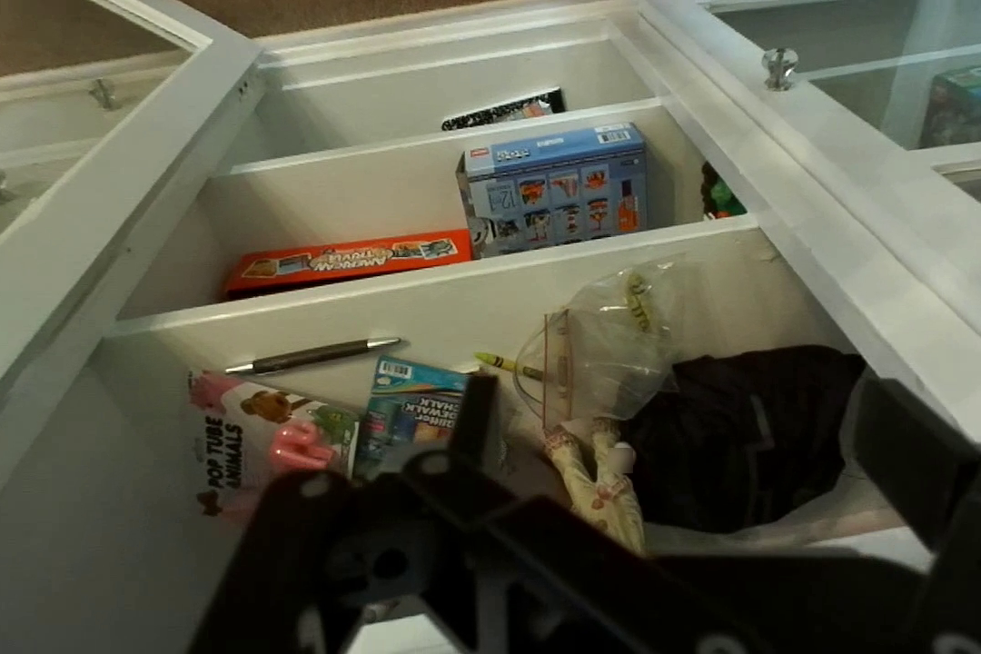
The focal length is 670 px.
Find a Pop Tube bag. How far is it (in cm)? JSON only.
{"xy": [274, 427], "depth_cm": 54.3}
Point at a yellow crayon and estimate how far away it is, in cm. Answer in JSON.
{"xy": [500, 362], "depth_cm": 55.3}
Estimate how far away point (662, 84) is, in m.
0.719
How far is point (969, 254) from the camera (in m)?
0.379
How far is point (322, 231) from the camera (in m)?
0.775
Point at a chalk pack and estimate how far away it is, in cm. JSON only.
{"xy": [409, 408], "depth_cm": 53.7}
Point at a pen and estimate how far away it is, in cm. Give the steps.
Pixel: (315, 355)
Endpoints: (224, 374), (401, 338)
Size in pixels = sqrt((401 - 224)^2 + (374 - 338)^2) = 181 px
Physical size: about 14.1 cm
Distance from the camera = focal length * physical size / size in pixels = 670 * 14.1 / 181 = 52.2 cm
